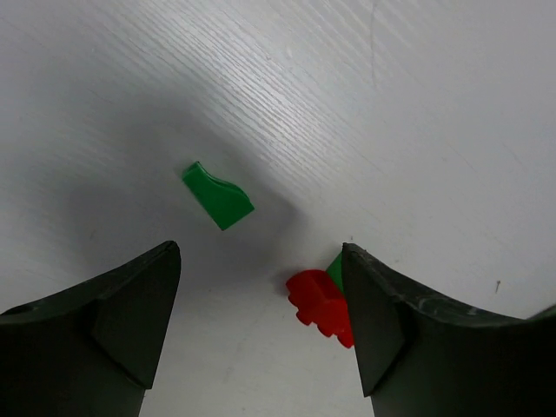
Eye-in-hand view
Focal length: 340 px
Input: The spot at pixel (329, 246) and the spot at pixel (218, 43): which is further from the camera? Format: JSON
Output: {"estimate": "spot at pixel (329, 246)"}
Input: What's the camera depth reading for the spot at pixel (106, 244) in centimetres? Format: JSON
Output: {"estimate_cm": 16.9}
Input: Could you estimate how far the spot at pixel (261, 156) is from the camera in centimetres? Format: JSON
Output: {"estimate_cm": 17.2}
